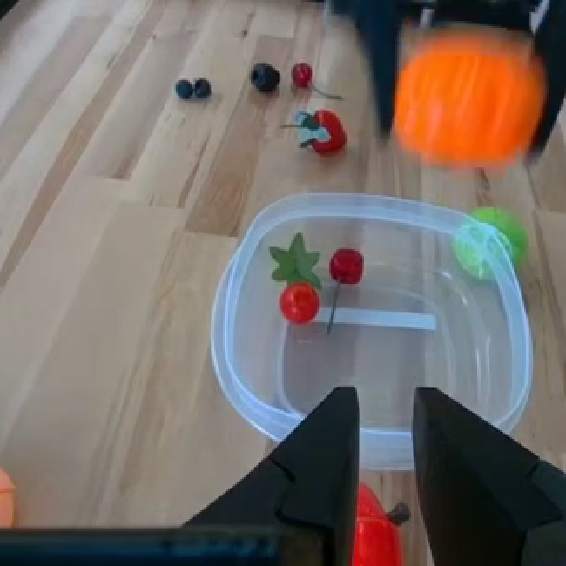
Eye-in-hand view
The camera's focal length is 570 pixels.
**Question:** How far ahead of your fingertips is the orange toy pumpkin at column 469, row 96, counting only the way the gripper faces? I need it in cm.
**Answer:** approximately 10.0 cm

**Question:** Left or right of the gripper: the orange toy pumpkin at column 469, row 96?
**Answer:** right

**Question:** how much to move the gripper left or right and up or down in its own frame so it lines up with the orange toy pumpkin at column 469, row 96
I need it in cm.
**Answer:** 3.0 cm right / 6.1 cm up

